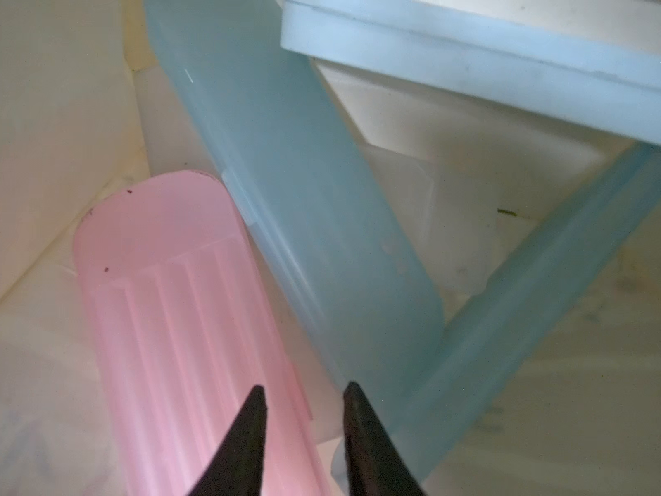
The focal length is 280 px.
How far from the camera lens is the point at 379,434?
7.7cm

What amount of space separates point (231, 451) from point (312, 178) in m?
0.12

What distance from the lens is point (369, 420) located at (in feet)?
0.27

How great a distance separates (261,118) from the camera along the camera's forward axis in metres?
0.14

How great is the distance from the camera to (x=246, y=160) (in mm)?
134

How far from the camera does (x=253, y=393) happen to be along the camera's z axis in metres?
0.09

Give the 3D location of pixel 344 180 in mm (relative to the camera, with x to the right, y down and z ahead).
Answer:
(7, -35, 154)

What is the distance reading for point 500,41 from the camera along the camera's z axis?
0.318 feet

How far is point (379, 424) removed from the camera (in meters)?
0.08

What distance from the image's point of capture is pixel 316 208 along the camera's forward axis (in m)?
0.15

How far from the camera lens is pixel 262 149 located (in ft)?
0.45

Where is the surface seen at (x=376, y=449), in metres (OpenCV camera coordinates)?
(0.011, 0.048, 0.072)

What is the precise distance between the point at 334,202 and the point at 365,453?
106 millimetres

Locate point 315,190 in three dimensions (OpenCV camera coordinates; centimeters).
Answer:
(-0.9, -2.9, 14.6)
